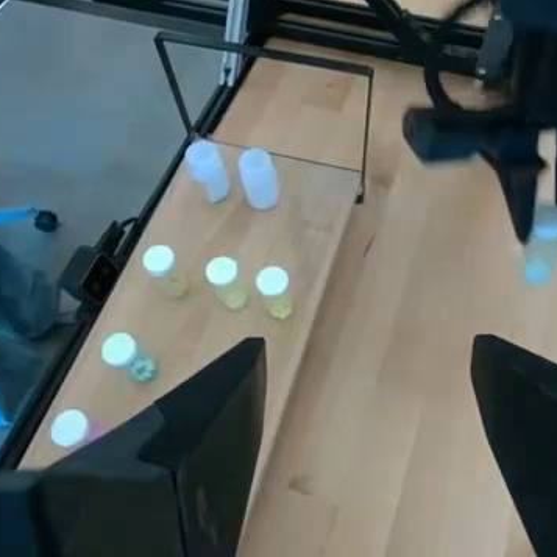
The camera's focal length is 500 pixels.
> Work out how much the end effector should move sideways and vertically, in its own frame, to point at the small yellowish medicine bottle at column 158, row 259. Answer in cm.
15.2 centimetres to the left, 8.4 centimetres down.
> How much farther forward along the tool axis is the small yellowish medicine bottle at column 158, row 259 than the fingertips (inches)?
About 12.1 inches.
